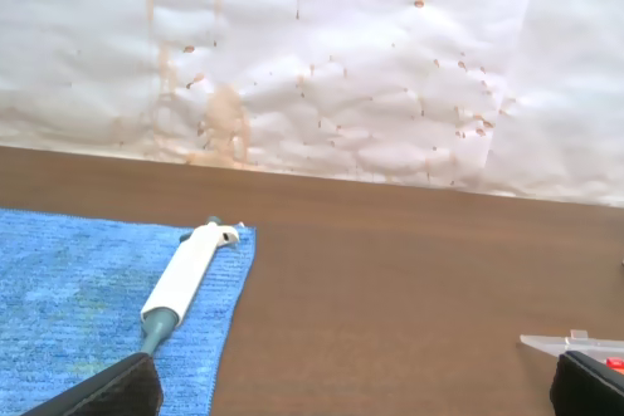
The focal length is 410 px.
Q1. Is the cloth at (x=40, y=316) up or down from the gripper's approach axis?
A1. For pointing at the cloth at (x=40, y=316), the required vertical shift in the gripper frame is down.

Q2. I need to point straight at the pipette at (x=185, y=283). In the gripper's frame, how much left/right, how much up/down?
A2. To line the gripper up with the pipette at (x=185, y=283) in its own frame, it should move 5.8 inches to the left and 4.6 inches down.

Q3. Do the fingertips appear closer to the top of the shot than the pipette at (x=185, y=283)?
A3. No.

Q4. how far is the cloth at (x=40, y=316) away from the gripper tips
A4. approx 12.7 inches

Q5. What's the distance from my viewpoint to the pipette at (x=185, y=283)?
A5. Roughly 13.3 inches.

